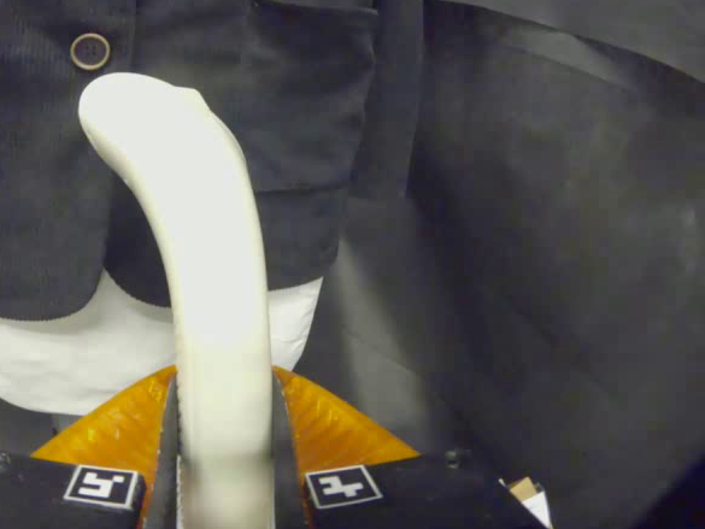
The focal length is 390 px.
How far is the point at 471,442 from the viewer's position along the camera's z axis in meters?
0.691

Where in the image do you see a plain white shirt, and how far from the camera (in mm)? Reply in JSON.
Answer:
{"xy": [56, 360], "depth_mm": 227}

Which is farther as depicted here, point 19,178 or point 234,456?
point 19,178

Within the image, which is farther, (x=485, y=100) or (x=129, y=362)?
(x=485, y=100)

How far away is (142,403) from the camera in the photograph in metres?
0.103

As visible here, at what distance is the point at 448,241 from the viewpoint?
24.62 inches

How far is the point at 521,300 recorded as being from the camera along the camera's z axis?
53.4 cm

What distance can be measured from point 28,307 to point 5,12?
212 millimetres

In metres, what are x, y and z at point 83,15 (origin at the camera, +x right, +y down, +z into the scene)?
(-0.123, -0.142, 0.118)

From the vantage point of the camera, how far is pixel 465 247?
59.8 centimetres

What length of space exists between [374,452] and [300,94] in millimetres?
214

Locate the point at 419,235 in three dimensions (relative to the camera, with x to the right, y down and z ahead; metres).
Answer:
(0.120, -0.054, 0.677)

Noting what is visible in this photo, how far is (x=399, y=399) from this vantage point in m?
0.855

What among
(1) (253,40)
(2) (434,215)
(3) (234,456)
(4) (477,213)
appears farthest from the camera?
(2) (434,215)

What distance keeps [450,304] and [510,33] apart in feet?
1.614

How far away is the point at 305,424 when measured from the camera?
0.108 meters

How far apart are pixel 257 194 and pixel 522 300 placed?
44.7cm

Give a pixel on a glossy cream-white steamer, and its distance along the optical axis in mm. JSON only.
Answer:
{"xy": [206, 257], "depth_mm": 111}

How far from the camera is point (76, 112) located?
146 mm
